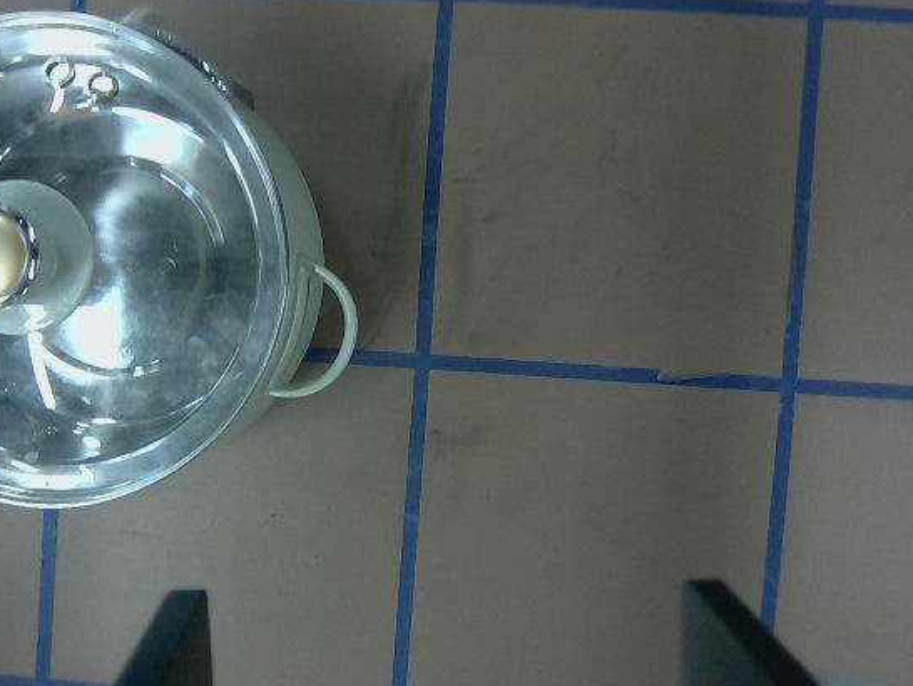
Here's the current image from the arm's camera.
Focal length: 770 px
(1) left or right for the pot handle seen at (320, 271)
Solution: Left.
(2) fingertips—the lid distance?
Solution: 25.3 cm.
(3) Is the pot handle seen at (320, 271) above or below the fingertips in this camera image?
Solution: Above.
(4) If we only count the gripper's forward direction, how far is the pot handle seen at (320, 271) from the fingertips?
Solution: 23.9 cm.
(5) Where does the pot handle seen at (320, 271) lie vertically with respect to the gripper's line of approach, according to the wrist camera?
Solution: Up: 5.8 cm.
